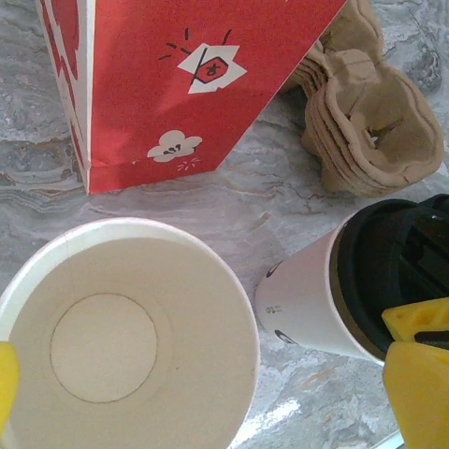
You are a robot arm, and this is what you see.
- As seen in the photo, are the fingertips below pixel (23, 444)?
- no
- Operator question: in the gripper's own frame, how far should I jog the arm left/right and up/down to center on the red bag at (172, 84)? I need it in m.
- left by 0.014 meters, up by 0.057 meters
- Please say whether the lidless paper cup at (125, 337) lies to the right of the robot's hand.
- no
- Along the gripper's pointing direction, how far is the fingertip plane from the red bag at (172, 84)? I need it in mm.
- roughly 120 millimeters
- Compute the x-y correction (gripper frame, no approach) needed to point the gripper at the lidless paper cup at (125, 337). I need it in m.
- left by 0.044 meters, down by 0.082 meters
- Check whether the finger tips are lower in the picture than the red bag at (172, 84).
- yes
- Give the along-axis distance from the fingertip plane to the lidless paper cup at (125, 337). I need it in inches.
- roughly 3.9 inches
